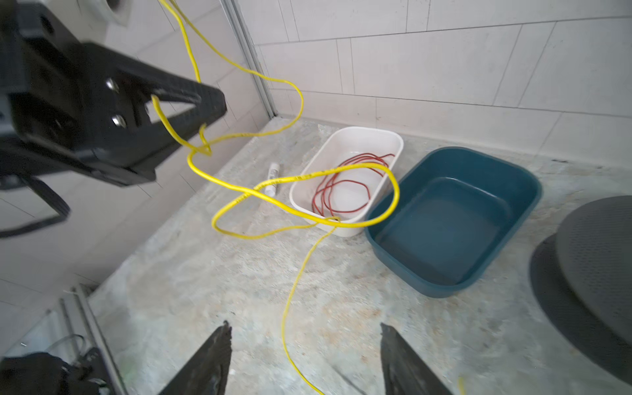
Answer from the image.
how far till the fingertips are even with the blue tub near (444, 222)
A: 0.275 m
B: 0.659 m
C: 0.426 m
A: 0.275 m

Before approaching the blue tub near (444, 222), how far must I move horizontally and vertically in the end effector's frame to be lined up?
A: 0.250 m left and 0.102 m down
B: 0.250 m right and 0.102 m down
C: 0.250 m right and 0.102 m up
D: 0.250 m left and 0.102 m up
B: 0.250 m right and 0.102 m down

